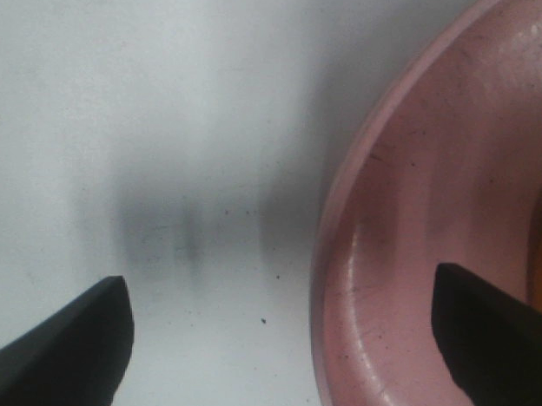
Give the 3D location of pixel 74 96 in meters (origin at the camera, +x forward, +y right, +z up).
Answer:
(0.133, -0.060, 0.032)

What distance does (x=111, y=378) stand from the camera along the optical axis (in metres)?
0.11

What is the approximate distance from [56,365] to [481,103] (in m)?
0.13

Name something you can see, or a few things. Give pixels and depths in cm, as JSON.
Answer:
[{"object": "pink plate", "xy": [413, 257], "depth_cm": 14.7}]

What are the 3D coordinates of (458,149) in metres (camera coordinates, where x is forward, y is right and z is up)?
(0.138, 0.060, 0.017)

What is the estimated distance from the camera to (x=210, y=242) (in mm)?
151

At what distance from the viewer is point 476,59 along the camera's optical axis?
5.12 inches

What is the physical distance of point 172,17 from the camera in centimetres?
12.9

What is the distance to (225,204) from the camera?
0.15 meters

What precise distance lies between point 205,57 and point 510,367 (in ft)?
0.37

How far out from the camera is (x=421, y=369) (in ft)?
0.52

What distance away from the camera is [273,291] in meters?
0.16

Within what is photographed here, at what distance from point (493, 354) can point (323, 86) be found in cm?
8.9

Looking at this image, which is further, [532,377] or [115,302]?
[115,302]

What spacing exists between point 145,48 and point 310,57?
0.167ft

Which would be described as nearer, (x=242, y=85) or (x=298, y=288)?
(x=242, y=85)

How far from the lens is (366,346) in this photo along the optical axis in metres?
0.15

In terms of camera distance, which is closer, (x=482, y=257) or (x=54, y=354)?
(x=54, y=354)
